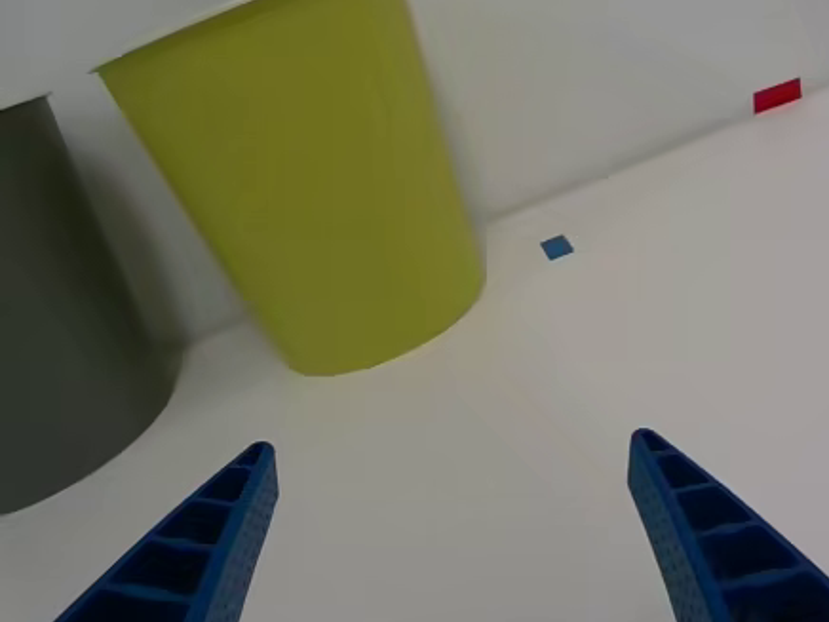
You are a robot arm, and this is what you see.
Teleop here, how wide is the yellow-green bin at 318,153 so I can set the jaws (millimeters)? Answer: 164
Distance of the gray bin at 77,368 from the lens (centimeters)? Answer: 47.4
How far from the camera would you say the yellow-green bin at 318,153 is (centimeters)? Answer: 42.9
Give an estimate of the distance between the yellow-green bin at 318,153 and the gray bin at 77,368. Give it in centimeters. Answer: 21.4
